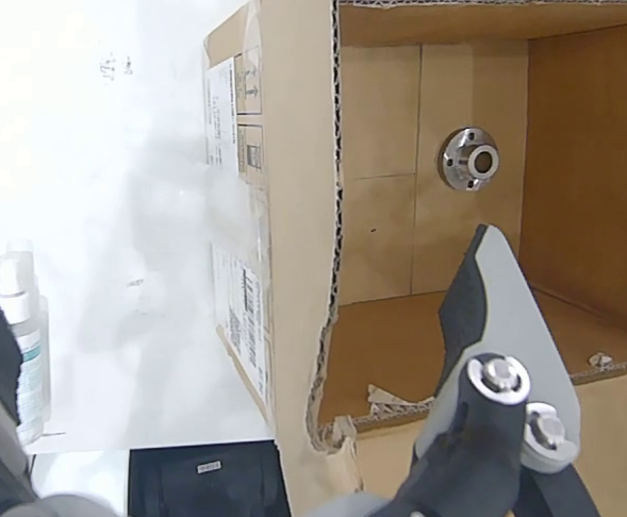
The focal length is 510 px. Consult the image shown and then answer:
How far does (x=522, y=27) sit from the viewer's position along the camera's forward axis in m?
0.393

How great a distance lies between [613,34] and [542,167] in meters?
0.126

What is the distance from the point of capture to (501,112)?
498 millimetres

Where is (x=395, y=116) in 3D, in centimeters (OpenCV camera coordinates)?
(7.2, -12.6, 45.9)

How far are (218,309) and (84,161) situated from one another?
154 millimetres

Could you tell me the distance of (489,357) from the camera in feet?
0.316

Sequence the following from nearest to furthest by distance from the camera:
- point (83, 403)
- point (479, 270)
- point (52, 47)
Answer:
point (479, 270) → point (52, 47) → point (83, 403)

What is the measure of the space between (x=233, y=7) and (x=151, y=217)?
173 millimetres

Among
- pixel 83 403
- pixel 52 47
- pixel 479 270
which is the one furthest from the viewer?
pixel 83 403

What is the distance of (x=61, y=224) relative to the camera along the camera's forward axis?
1.176 ft

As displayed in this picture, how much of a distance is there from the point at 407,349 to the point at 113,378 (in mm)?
233

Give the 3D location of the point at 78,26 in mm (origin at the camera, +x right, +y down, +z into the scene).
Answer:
(-165, -165, 325)

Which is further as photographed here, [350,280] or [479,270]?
[350,280]

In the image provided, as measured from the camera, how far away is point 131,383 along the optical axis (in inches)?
16.34

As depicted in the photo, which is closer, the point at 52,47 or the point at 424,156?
the point at 52,47

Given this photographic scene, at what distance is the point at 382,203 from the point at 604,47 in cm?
21.0

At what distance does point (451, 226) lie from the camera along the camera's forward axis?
50.5 cm

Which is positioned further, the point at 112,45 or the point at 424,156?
the point at 424,156

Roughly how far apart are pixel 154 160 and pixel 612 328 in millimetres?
379

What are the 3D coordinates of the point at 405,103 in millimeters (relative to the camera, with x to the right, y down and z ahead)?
(81, -137, 460)

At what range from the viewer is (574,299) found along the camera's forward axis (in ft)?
1.586

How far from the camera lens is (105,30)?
33.4cm

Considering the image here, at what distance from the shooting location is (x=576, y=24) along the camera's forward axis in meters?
0.395
